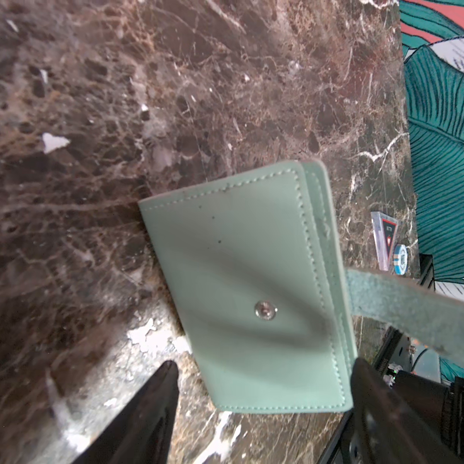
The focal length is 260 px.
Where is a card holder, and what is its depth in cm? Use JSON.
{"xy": [244, 239], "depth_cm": 10.1}
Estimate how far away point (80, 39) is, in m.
0.10
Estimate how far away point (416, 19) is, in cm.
44.0
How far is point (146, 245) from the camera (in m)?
0.12
